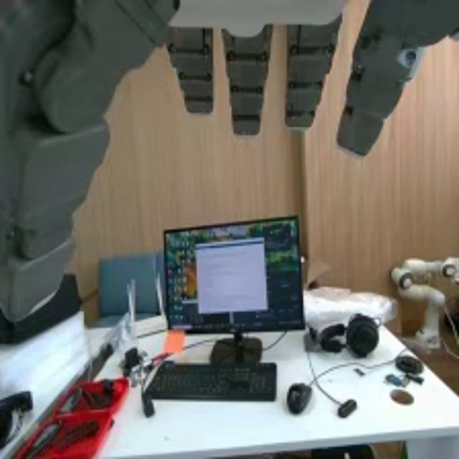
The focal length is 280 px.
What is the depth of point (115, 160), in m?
2.88
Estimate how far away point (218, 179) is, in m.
2.83
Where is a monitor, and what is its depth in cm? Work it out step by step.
Location: (236, 279)
Edge pixels: (167, 294), (300, 284)
Apparent size = sqrt((300 - 167)^2 + (294 - 284)^2) = 133 px
Physical size ≈ 52.6 cm
Depth = focal length * physical size / apparent size = 280 * 52.6 / 133 = 110.7 cm
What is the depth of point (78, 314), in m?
1.30
